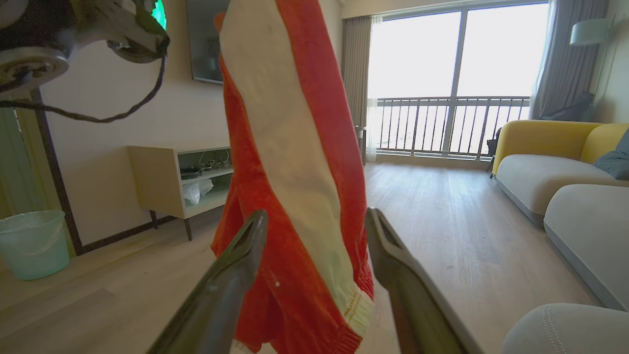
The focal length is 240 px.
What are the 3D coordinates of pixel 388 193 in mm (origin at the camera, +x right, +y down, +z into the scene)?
(666, 151, 2159)

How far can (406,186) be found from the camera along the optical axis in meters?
2.412

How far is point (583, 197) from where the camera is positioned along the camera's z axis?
1.051 meters

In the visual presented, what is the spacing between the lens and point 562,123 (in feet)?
6.557

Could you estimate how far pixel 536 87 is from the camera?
2645 millimetres

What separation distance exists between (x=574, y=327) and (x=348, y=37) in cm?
370.5

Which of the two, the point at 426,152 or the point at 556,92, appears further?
the point at 426,152

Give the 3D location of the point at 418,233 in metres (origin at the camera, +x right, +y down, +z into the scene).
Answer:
(0.618, 0.331, 1.427)

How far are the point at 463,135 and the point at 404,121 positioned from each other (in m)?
0.790

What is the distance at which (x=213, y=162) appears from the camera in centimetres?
157.5

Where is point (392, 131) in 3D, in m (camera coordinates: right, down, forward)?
(1.188, -0.690, 3.651)

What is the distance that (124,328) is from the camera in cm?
77.6

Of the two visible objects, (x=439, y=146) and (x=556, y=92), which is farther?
(x=439, y=146)

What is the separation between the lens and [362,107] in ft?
11.328

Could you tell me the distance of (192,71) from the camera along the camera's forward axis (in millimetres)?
1495

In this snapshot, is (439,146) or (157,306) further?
(439,146)

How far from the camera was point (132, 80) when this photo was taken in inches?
49.47

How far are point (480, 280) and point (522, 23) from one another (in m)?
3.222

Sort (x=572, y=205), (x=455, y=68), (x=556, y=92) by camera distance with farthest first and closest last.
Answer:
(x=455, y=68) → (x=556, y=92) → (x=572, y=205)

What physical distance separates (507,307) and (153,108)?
6.245 ft

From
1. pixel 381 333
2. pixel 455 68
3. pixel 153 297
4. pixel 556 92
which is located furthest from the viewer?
pixel 455 68

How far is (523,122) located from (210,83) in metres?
2.692

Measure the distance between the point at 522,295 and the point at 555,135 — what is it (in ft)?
6.221
